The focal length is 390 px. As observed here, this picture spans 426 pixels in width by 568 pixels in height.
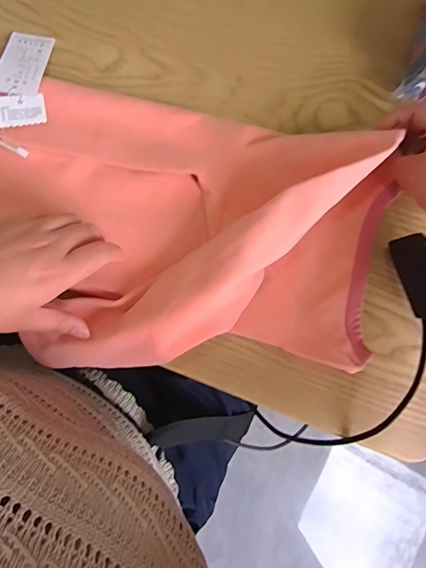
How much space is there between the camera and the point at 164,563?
0.736ft

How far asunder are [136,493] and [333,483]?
1067mm

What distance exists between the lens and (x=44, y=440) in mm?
238

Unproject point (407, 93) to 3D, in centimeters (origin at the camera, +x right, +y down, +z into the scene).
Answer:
(17.8, -17.8, 37.2)

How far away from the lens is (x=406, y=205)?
0.392 metres

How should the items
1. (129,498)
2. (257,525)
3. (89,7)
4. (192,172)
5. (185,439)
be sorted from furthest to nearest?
1. (257,525)
2. (185,439)
3. (89,7)
4. (192,172)
5. (129,498)

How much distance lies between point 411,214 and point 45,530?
380 mm

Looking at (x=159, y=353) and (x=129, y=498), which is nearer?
(x=129, y=498)

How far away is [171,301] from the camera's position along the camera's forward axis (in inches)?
12.08

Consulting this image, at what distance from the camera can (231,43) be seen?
1.297ft

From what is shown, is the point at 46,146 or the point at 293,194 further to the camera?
the point at 46,146

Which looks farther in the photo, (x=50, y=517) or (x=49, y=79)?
(x=49, y=79)

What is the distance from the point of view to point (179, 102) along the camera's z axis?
0.386 metres

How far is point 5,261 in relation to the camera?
24.6 cm

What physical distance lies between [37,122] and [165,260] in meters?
0.186

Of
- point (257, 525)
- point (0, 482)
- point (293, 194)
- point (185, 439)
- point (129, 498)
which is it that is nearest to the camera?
point (0, 482)

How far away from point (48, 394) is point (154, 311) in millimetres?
108

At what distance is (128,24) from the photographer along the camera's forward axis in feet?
1.256

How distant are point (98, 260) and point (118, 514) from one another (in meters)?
0.156

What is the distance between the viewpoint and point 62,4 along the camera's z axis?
0.383m

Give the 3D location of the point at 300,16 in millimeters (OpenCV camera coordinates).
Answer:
(93, -292, 413)

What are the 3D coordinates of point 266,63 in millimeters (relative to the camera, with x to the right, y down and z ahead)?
(55, -230, 396)

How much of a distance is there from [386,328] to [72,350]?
27.6 cm
